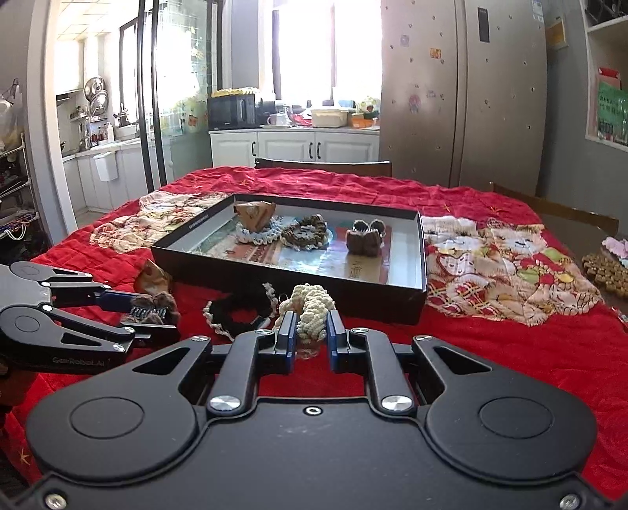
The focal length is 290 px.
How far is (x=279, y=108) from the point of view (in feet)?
7.163

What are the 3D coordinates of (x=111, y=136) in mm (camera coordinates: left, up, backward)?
(2543, 1395, -2872)

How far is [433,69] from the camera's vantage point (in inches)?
46.00

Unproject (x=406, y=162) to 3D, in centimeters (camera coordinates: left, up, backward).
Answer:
(-49.5, 44.1, -143.3)

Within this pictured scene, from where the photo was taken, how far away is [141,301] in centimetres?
22.4

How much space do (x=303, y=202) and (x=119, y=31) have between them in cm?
420.2

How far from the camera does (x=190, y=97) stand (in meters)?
2.013

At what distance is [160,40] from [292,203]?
2083 millimetres

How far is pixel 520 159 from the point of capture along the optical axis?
1193 millimetres

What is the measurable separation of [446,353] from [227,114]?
7.736ft

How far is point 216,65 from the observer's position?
2.133 meters

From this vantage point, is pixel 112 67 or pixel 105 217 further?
pixel 112 67

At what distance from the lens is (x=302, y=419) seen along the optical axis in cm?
5.2

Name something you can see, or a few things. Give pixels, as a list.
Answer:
- cream scrunchie [310,310]

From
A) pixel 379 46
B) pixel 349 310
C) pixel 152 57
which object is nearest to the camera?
pixel 349 310

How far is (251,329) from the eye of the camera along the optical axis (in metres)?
0.250

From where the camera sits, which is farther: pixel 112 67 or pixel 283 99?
pixel 112 67

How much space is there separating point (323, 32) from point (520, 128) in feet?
5.603
